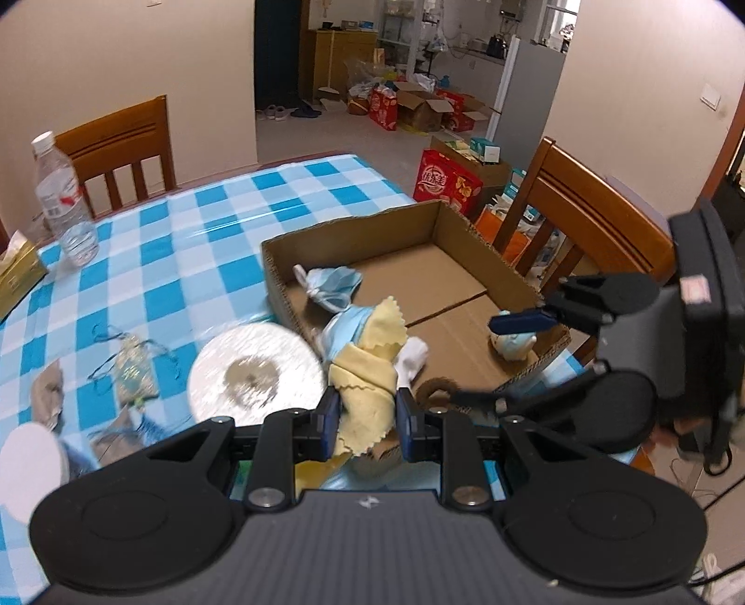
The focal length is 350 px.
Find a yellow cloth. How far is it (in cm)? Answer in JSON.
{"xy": [363, 374], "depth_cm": 14.0}
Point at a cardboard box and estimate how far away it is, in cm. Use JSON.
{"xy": [441, 179], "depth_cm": 173.3}
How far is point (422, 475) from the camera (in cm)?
28.5
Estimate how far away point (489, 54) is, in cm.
328.8
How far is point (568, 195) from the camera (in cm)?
59.6
